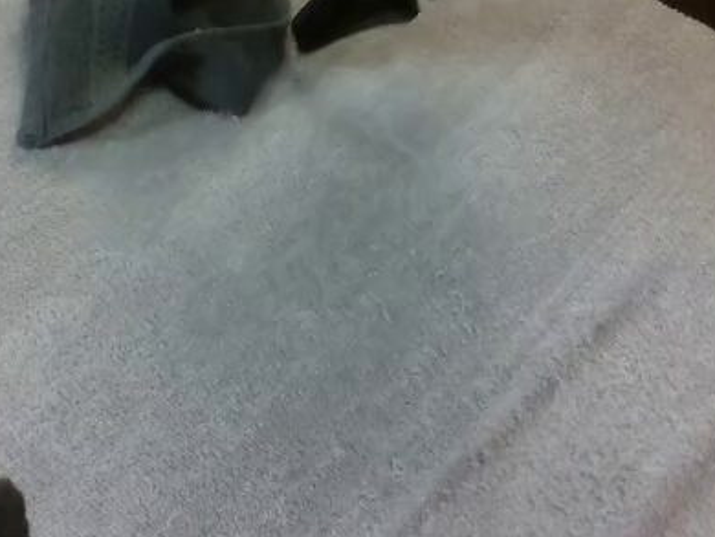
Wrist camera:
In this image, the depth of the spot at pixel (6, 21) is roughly 24.6 in.
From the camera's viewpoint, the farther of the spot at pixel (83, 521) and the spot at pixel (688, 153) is the spot at pixel (688, 153).
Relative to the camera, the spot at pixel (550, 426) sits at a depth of 18.7 in.
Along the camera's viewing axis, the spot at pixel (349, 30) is 23.0 in out.
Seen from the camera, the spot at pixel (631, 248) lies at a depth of 21.2 in.
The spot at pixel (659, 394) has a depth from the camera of 19.2 in.
